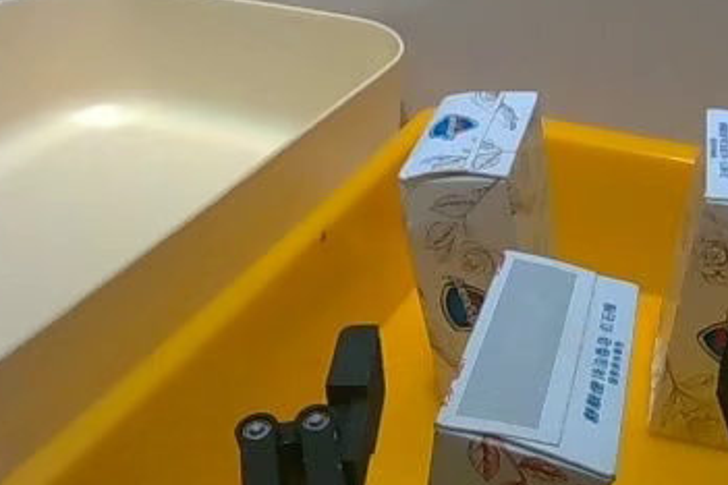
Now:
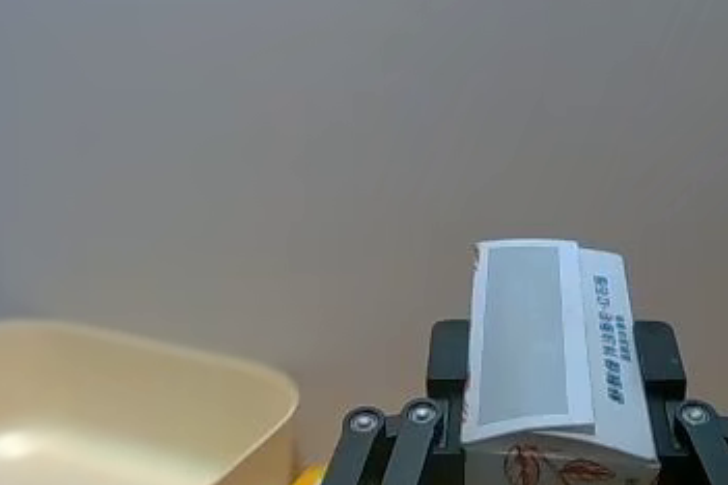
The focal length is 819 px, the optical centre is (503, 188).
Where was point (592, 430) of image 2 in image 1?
moved
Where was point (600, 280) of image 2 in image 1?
moved
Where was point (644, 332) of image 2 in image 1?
on the gripper
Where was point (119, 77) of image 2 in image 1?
out of view
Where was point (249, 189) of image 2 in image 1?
out of view
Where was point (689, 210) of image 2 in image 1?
out of view
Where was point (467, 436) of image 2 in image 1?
moved
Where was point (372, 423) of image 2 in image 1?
on the gripper
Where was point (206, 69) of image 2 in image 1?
out of view
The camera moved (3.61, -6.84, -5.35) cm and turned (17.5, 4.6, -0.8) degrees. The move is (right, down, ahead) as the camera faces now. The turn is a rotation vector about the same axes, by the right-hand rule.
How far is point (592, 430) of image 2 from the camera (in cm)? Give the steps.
Match in image 1: it moved, so can't triangulate
Depth by eye ~ 15.0 cm
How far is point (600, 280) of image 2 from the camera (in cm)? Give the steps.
Match in image 1: it moved, so can't triangulate
Depth by eye ~ 18.1 cm
